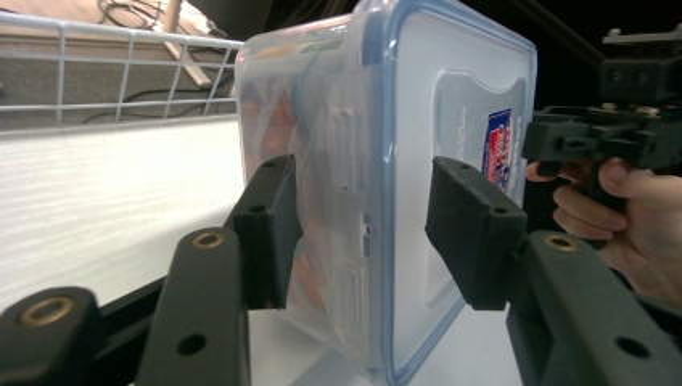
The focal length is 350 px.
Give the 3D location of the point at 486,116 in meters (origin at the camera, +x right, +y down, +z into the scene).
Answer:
(0.083, -0.044, 0.198)

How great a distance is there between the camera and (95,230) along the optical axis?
14.1 cm

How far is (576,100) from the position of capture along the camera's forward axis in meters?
1.027

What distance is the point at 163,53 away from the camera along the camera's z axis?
5.538ft

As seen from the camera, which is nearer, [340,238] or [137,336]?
[137,336]

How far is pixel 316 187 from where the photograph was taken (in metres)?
0.134

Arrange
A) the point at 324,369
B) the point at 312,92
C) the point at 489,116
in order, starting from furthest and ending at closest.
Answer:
the point at 489,116, the point at 324,369, the point at 312,92

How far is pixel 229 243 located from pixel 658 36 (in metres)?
0.322

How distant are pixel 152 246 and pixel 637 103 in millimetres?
327

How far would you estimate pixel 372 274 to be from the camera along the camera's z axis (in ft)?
0.407

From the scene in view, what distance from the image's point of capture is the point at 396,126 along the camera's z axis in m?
0.116

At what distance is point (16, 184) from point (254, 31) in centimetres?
179.2

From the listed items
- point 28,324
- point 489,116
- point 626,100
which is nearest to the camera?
point 28,324

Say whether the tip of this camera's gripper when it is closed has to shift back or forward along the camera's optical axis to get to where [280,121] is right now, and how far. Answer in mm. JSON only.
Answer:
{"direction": "forward", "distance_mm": 36}

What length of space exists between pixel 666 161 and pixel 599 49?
101.3 centimetres

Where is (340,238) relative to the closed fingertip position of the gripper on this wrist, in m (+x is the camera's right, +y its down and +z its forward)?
(-0.010, 0.015, 0.019)

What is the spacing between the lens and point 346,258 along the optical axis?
0.130 metres

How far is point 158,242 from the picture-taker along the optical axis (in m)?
0.150

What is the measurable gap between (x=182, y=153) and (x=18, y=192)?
0.233 ft

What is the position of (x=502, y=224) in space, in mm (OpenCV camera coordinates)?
(37, 7, 79)

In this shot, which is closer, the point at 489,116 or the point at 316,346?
the point at 316,346

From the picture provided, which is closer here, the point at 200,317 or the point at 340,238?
the point at 200,317

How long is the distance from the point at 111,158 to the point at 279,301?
5.20 inches

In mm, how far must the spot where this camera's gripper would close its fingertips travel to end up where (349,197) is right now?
11

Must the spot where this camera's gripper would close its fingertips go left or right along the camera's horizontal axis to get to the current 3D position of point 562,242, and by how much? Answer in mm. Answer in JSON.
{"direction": "right", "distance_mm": 38}

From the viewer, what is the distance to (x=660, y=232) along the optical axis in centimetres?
24.8

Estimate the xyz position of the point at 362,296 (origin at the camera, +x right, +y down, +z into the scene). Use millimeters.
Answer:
(8, 39, 130)
